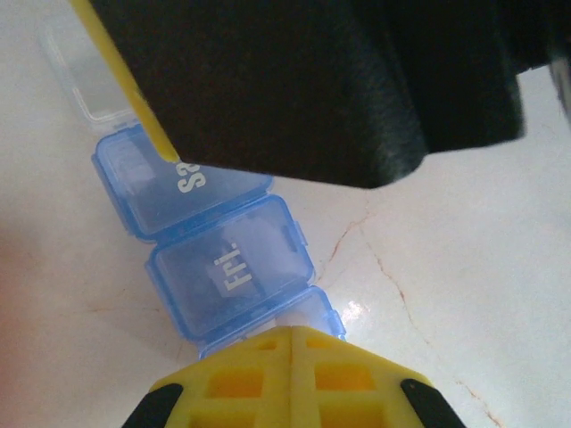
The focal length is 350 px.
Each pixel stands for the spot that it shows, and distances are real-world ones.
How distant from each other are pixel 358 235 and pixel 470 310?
6.4cm

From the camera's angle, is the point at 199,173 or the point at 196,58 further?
the point at 199,173

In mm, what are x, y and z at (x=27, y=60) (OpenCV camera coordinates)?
(-70, -42, 95)

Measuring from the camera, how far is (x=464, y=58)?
0.114ft

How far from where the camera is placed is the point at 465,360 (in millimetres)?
146

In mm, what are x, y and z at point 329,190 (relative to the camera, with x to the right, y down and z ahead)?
(16, -8, 125)

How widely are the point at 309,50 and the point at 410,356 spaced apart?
132 millimetres

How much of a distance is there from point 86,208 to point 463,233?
140mm

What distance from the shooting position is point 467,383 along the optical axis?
5.74 inches

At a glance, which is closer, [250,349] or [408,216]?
[250,349]

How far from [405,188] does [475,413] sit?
0.101 metres

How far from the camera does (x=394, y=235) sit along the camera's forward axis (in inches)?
5.29

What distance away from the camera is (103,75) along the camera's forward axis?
10.1cm

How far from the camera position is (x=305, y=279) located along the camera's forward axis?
0.318 ft

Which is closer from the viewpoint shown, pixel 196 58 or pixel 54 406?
pixel 196 58

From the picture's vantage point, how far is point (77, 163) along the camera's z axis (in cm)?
9.8

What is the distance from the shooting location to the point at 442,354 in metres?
0.142

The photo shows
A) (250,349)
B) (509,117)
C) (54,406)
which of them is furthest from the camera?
(54,406)

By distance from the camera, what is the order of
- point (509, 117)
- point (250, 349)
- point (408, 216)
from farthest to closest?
point (408, 216)
point (250, 349)
point (509, 117)

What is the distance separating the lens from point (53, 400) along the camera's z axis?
0.314 ft

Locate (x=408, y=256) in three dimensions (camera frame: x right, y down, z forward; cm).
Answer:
(4.8, 1.7, 13.6)

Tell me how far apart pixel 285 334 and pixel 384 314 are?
0.063 m

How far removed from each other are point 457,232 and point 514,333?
57mm
